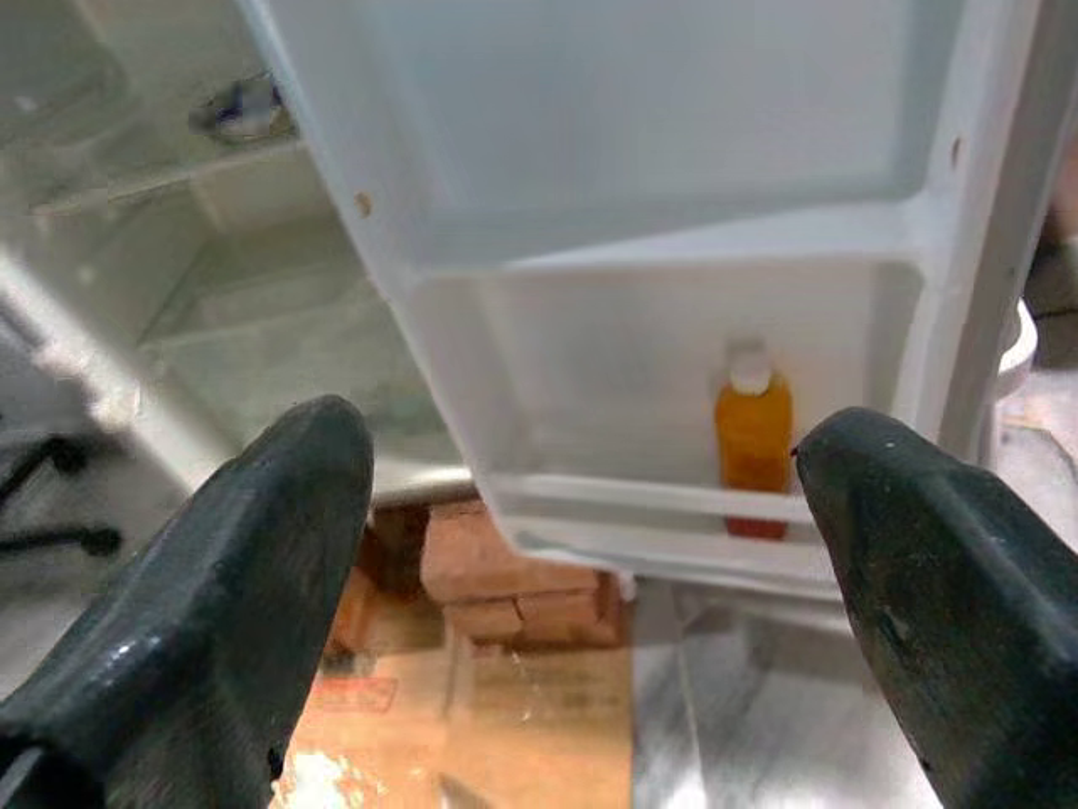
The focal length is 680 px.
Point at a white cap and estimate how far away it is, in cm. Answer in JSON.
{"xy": [750, 363], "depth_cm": 49.6}
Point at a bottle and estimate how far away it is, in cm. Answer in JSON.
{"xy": [753, 408], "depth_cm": 51.5}
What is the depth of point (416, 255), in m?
0.470
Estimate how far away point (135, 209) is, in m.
0.838
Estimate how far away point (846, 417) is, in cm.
9.5
